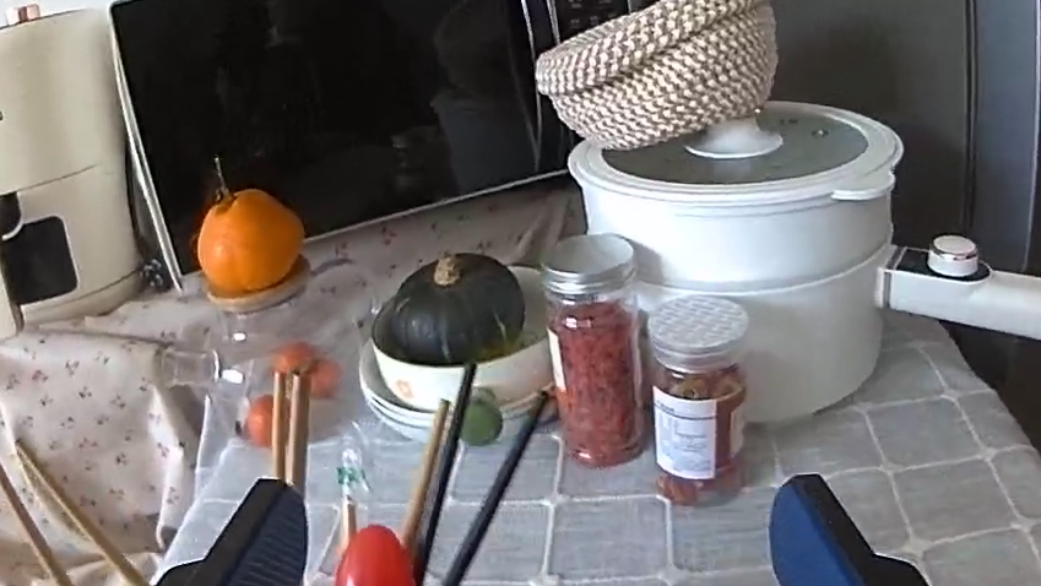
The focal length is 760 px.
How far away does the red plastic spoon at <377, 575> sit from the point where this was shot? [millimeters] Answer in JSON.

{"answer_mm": 221}

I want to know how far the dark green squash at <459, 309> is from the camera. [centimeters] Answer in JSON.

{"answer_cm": 53.3}

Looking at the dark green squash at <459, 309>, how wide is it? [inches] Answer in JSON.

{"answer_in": 4.2}

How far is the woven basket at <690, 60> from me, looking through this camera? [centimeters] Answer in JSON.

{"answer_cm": 44.6}

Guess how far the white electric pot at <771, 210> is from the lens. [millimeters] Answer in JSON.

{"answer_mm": 425}

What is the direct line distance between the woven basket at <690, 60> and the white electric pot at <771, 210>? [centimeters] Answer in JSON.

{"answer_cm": 10.6}

